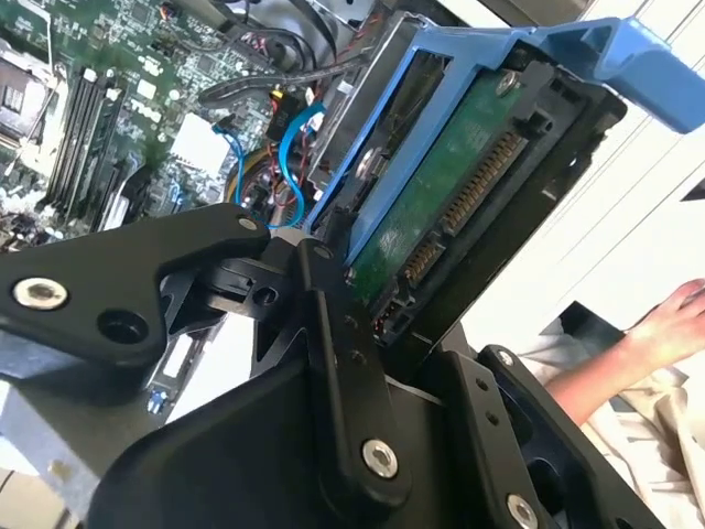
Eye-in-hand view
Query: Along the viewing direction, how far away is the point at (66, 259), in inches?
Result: I'd say 2.9 inches.
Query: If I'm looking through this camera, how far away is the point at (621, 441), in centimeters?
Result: Approximately 75.2 centimeters.
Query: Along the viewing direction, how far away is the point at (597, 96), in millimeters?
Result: About 82 millimeters.
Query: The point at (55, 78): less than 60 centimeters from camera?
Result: Yes
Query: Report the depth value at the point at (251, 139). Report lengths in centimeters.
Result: Maybe 40.0 centimeters.
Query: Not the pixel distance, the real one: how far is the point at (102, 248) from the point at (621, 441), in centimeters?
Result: That's roughly 90.5 centimeters.
